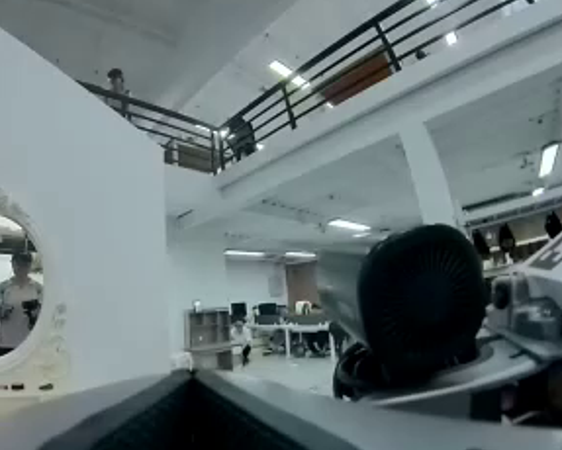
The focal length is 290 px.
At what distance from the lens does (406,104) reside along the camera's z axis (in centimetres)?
228.7

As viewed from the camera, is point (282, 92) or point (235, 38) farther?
point (235, 38)

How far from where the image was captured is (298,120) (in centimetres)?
324.7

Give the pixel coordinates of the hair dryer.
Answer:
(420, 302)

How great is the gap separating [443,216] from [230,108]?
14.442ft

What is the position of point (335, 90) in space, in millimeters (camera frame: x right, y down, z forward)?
(615, -1373, 3024)

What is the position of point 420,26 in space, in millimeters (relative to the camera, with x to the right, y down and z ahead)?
(1804, -2324, 3242)

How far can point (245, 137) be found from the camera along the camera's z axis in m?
3.705

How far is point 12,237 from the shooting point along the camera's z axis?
0.823m

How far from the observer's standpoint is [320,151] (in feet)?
9.276

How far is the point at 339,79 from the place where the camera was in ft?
9.526

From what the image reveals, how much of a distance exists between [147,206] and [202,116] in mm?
4582

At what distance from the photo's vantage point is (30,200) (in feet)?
2.871

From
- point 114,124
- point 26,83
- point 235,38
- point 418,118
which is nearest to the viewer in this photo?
point 26,83

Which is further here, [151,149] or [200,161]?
[200,161]

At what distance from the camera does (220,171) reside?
3.548 meters

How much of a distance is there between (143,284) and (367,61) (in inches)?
108.42

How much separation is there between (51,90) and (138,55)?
12.774ft
